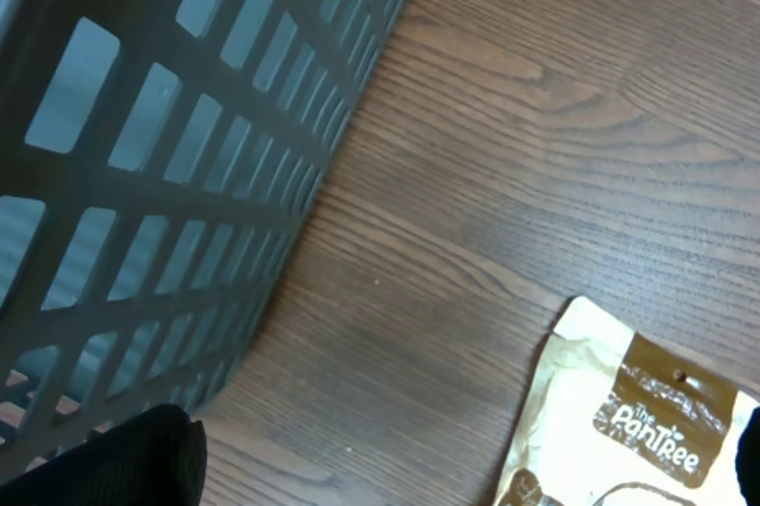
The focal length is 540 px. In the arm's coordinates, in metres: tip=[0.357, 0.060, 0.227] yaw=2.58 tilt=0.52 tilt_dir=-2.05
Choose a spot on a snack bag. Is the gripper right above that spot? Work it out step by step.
Snack bag: pixel (619, 464)
Going straight down, the gripper lands at: (468, 326)
Error right in the picture ~ 0.087 m
Error up in the picture ~ -0.074 m
Picture right, in the arm's axes = (cos(yaw), sin(yaw)) = (cos(2.58), sin(2.58)) = (-0.846, 0.533)
Picture up, in the arm's axes = (-sin(yaw), cos(yaw)) = (-0.533, -0.846)
Move = error right * picture right + error up * picture up = 0.087 * (-0.846, 0.533) + (-0.074) * (-0.533, -0.846) = (-0.034, 0.109) m
New position = tip + move = (0.357, 0.060) + (-0.034, 0.109) = (0.323, 0.169) m
Distance to move = sqrt((-0.034)**2 + 0.109**2) = 0.114 m
Lined up (within 0.02 m)? 0.114 >= 0.02, so no
